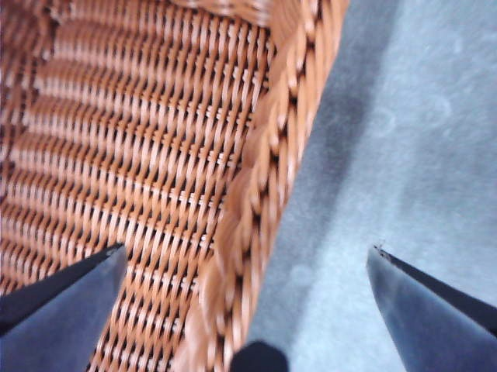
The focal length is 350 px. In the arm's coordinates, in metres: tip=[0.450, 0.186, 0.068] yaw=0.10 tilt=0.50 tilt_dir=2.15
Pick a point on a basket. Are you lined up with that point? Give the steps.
Basket: at (158, 118)
Going straight down, the gripper lands at: (254, 252)
Offset right in the image ~ -0.060 m
Offset up in the image ~ 0.063 m
Image right, in the arm's axes = (cos(yaw), sin(yaw)) = (cos(0.10), sin(0.10)) = (0.995, 0.100)
Image up, in the arm's axes = (-sin(yaw), cos(yaw)) = (-0.100, 0.995)
Move = offset right * image right + offset up * image up = -0.060 * (0.995, 0.100) + 0.063 * (-0.100, 0.995) = (-0.066, 0.057) m
Goal = tip + move = (0.450, 0.186) + (-0.066, 0.057) = (0.384, 0.243) m
Length of the move = sqrt((-0.066)**2 + 0.057**2) = 0.087 m
Lined up (within 0.02 m)? 0.087 >= 0.02, so no
